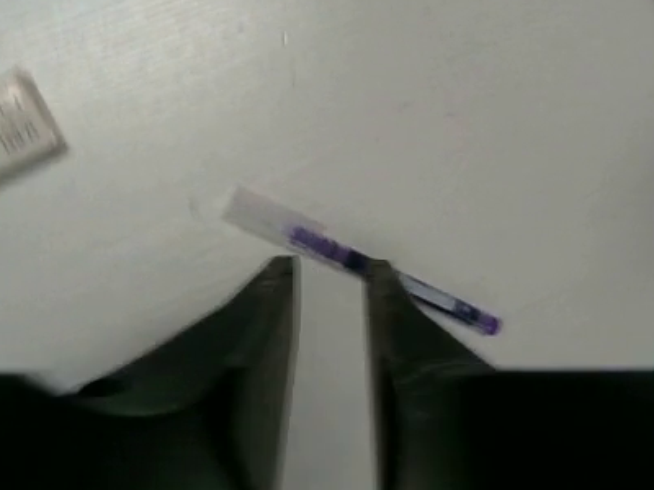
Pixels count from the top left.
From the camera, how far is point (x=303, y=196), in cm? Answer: Around 28.1 cm.
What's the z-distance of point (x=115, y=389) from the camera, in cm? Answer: That's 7.6 cm.
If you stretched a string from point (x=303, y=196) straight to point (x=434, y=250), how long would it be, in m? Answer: It's about 0.068 m.
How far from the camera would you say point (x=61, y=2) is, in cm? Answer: It's roughly 24.7 cm from the lens.
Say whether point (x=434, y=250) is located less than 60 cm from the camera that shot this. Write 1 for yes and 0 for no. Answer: 1
